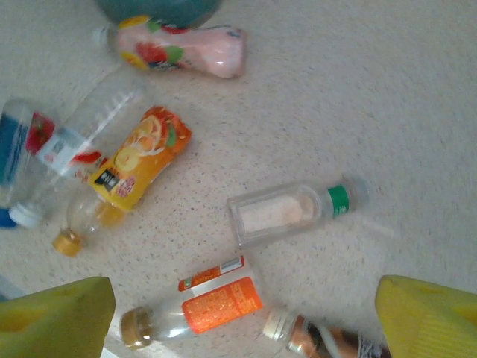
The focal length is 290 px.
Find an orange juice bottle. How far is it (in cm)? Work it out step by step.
Pixel: (98, 206)
Opposite edges: (59, 250), (177, 117)
Apparent size = sqrt((177 - 59)**2 + (250 - 117)**2) = 178 px
Real size ~ 20.2 cm
Distance = focal length * real size / apparent size = 290 * 20.2 / 178 = 32.9 cm
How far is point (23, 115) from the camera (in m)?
0.359
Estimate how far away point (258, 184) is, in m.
0.378
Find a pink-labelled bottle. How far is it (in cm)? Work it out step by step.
Pixel: (150, 45)
Opposite edges: (93, 37), (243, 52)
Apparent size = sqrt((243 - 93)**2 + (52 - 37)**2) = 151 px
Real size ~ 20.6 cm
Distance = focal length * real size / apparent size = 290 * 20.6 / 151 = 39.6 cm
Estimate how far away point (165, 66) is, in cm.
39.9
